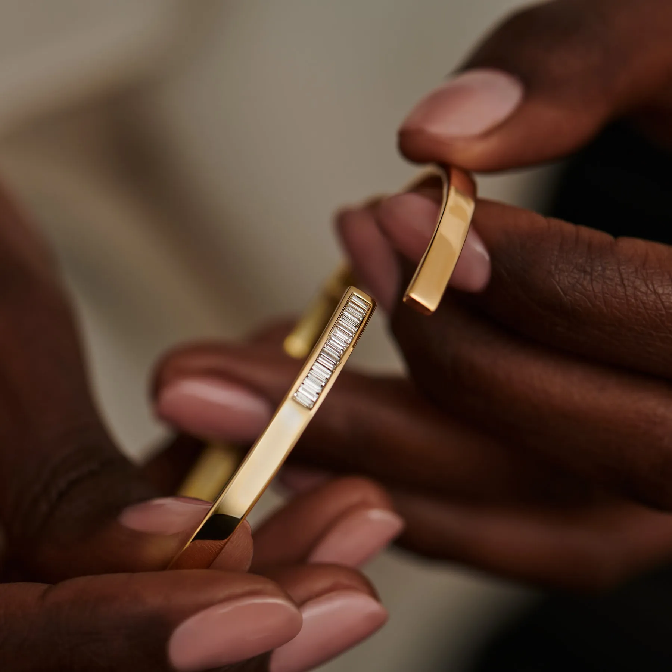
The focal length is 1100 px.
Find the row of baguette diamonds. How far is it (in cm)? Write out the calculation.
Position in the image: (332, 351)
Opposite edges: (302, 404), (362, 298)
Span in pixels = √((362 − 302)² + (404 − 298)²) = 122 px
Physical span ≈ 1.5 cm
Distance from the camera = focal length × physical span ÷ span in pixels = 1100 × 1.5 ÷ 122 = 13.5 cm
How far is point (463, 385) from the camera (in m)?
0.16
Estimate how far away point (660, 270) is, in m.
0.14
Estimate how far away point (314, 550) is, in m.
0.17
